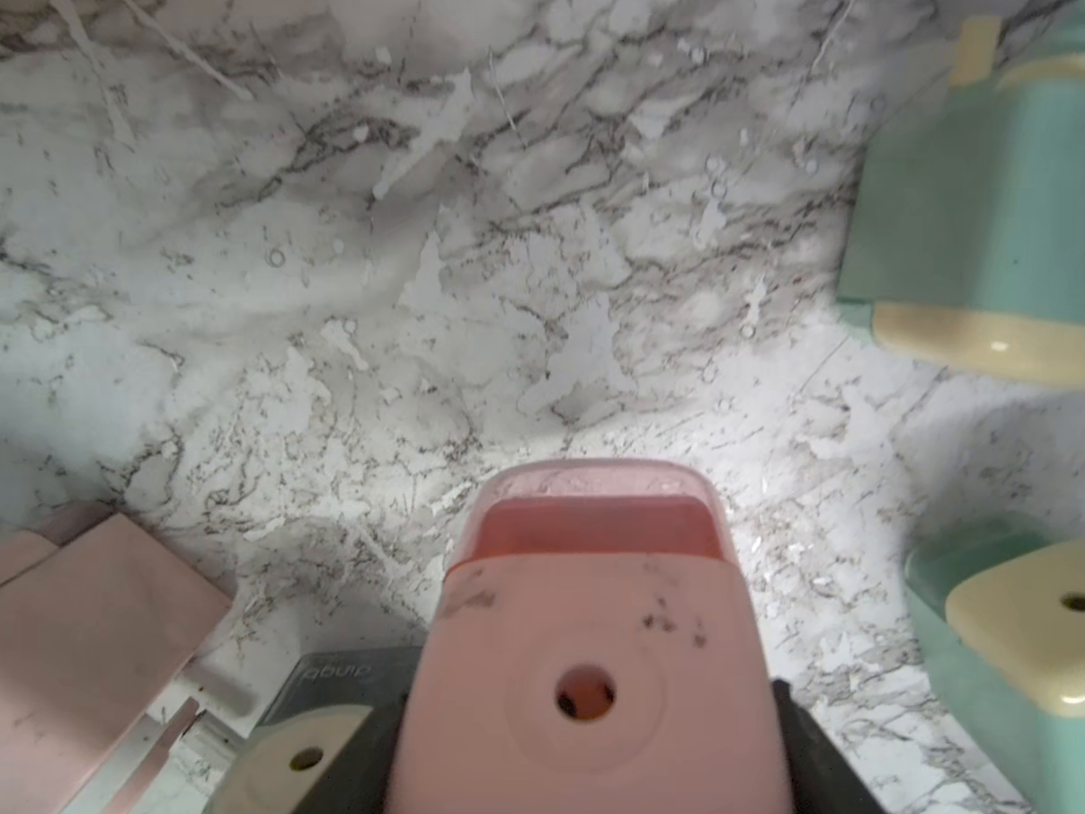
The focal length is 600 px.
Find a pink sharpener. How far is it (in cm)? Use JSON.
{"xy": [623, 706], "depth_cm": 7.9}
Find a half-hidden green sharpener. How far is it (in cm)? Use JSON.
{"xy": [1072, 657], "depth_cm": 16.7}
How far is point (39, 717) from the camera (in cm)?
14.7
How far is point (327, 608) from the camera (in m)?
0.224
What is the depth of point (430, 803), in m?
0.073
